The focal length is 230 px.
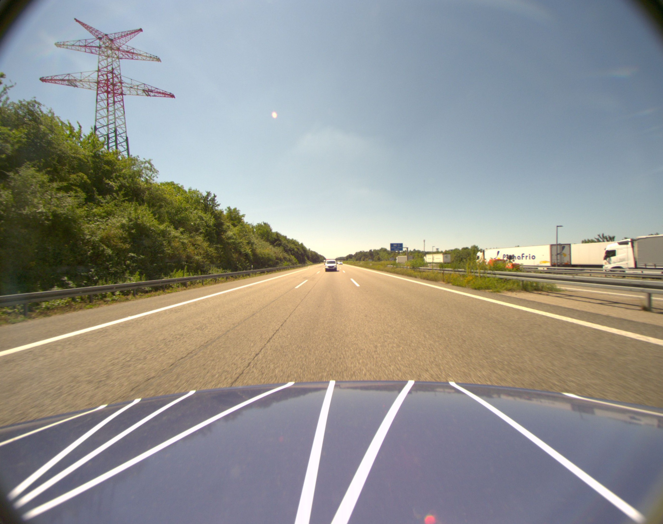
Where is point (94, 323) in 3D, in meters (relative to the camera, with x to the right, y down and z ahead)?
(-7.19, 1.76, 7.03)

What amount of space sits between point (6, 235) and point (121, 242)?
5.02 m

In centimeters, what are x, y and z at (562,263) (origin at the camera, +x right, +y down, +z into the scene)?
(3080, -19, 3116)

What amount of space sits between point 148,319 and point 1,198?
933cm

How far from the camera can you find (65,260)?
11.0 meters

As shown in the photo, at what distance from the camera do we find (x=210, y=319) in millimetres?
7121

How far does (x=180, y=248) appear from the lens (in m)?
19.3

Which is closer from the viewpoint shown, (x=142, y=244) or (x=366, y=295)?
(x=366, y=295)

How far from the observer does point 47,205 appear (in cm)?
1110

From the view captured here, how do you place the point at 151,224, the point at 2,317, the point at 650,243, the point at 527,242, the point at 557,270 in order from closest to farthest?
1. the point at 2,317
2. the point at 151,224
3. the point at 650,243
4. the point at 557,270
5. the point at 527,242

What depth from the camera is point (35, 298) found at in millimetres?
7416

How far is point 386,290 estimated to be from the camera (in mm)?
12353

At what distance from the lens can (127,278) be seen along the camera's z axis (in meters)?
13.3

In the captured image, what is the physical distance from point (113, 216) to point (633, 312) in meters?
26.8

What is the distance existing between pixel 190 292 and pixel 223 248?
14.7 m

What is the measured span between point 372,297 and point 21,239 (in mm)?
14819

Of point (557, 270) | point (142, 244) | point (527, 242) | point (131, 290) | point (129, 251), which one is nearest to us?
point (131, 290)

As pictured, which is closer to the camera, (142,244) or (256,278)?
(142,244)

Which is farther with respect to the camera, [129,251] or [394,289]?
[129,251]

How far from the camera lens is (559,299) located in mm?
8641

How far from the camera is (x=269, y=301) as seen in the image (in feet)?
33.1

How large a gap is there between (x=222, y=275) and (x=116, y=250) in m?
7.22

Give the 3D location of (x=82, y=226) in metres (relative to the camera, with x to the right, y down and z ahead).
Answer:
(-13.65, -2.06, 12.68)
